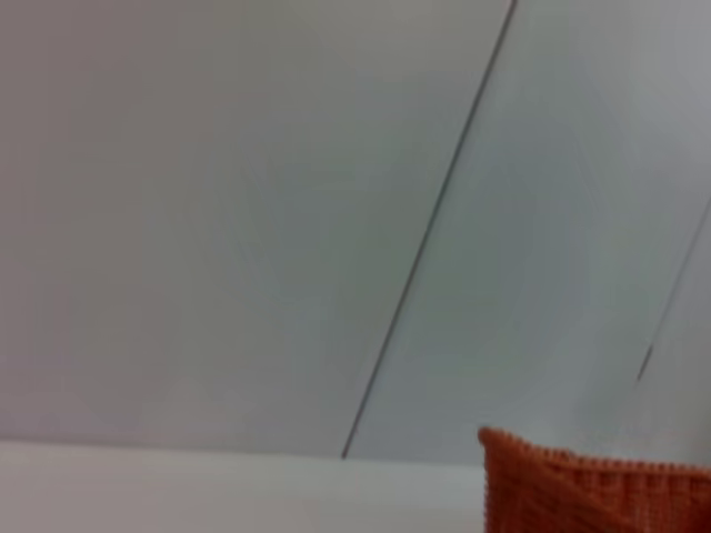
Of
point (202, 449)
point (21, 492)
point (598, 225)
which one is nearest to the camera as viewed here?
point (21, 492)

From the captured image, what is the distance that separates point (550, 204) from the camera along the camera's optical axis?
551 millimetres

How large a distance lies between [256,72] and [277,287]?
136 mm

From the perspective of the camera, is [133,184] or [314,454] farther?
[314,454]

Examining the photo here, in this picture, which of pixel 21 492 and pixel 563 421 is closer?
pixel 21 492

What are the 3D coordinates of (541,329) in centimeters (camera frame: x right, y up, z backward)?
(16.9, -5.2, -59.4)

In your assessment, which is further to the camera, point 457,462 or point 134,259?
point 457,462

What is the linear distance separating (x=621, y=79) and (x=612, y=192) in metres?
0.095

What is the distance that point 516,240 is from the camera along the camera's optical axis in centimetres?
54.3

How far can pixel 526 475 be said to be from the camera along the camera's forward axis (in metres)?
0.341

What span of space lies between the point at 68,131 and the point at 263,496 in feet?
0.798

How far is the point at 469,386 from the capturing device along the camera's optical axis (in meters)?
0.571

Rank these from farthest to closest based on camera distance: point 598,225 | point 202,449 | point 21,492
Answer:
point 598,225 > point 202,449 > point 21,492

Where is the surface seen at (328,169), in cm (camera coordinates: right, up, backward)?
(-1.3, 6.5, -43.6)

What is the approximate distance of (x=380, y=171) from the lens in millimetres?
457

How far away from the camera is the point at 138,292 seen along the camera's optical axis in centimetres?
39.8

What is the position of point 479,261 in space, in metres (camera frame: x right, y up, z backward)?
(0.103, 0.006, -0.530)

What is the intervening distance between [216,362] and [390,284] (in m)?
0.137

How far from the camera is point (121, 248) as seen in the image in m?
0.385

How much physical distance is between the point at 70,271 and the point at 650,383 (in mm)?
585

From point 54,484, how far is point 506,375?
1.218 feet

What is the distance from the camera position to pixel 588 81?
528 millimetres

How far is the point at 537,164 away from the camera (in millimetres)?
529
